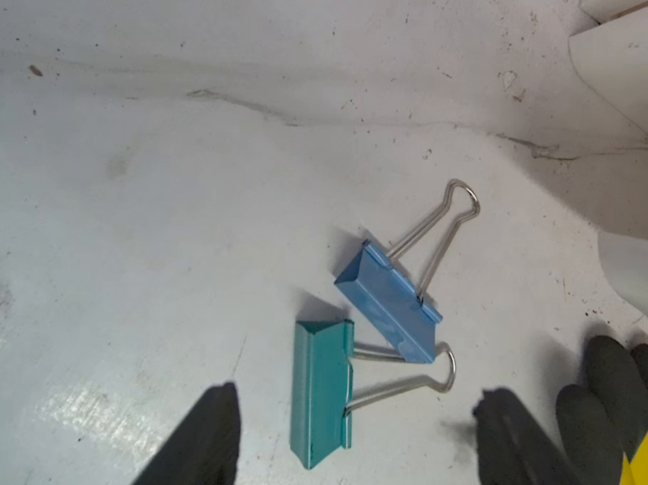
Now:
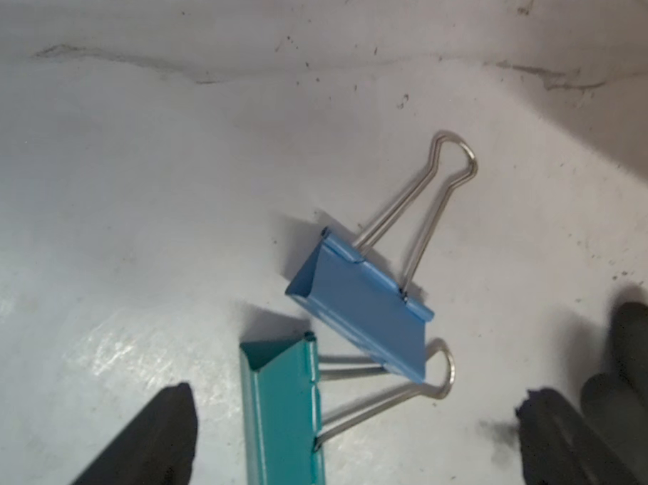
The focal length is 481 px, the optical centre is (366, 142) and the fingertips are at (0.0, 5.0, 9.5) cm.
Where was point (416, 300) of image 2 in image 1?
[429, 305]
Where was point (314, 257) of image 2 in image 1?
[358, 258]
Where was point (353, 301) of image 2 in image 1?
[383, 296]
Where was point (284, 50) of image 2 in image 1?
[347, 108]
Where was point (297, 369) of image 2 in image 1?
[338, 345]
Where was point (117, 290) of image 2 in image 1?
[216, 266]
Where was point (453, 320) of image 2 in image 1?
[456, 329]
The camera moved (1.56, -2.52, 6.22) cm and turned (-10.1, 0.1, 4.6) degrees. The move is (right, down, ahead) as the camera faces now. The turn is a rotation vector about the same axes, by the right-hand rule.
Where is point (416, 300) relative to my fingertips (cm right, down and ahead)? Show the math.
Match in image 1: (429, 305)
Lens distortion: small
Without the rotation = (429, 305) rotated by (10.1, -0.1, -4.6) degrees = (435, 210)
Disparity in y = 210 − 300 = -90 px
Pixels from centre = 210 − 142 = 68 px
Depth = (focal length × move down − pixels from centre × move ahead) / disparity = (481 × (-2.52) − 68 × 6.22) / (-90) = (-1212.12 − 422.96) / (-90) = -1635.08 / (-90) = 18.2 cm
Right of the camera ≈ 1.9 cm
Down from the camera ≈ 5.6 cm
Offset = (right, down, depth) − fingertips = (1.9, 5.6, 18.2) − (0.0, 5.0, 9.5) = (1.9, 0.6, 8.7) cm
Would closing now pinch that exact spot? no
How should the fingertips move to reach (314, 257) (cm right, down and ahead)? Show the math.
Match in image 1: (358, 258)
Lens distortion: small
Without the rotation = (358, 258) rotated by (10.1, -0.1, -4.6) degrees = (363, 171)
Disparity in y = 171 − 257 = -86 px
Pixels from centre = 171 − 142 = 29 px
Depth = (focal length × move down − pixels from centre × move ahead) / disparity = (481 × (-2.52) − 29 × 6.22) / (-86) = (-1212.12 − 180.38) / (-86) = -1392.5 / (-86) = 16.2 cm
Right of the camera ≈ -1.7 cm
Down from the camera ≈ 3.6 cm
Offset = (right, down, depth) − fingertips = (-1.7, 3.6, 16.2) − (0.0, 5.0, 9.5) = (-1.7, -1.4, 6.7) cm
Would closing now pinch that exact spot? no
